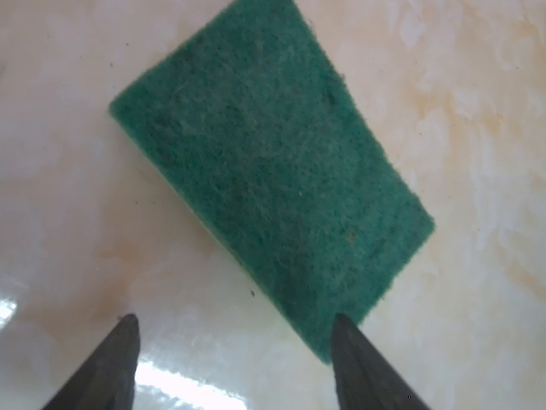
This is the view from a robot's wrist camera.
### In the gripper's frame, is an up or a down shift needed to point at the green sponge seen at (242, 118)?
Up.

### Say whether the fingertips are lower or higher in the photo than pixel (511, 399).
Higher.

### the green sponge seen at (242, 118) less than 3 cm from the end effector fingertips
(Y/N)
N.

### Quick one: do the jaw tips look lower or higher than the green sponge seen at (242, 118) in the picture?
Lower.

